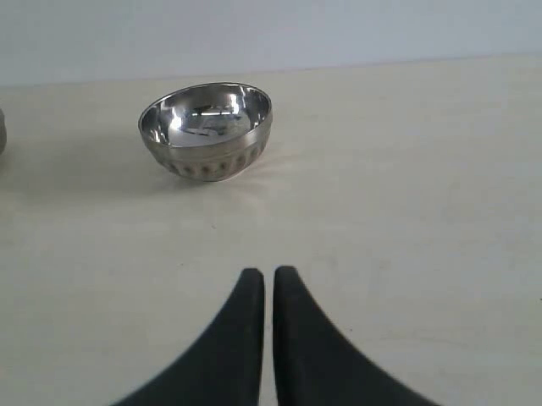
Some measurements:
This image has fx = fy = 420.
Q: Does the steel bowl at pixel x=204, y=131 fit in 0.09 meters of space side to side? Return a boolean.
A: False
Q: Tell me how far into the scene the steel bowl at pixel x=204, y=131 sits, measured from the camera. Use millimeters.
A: 477 millimeters.
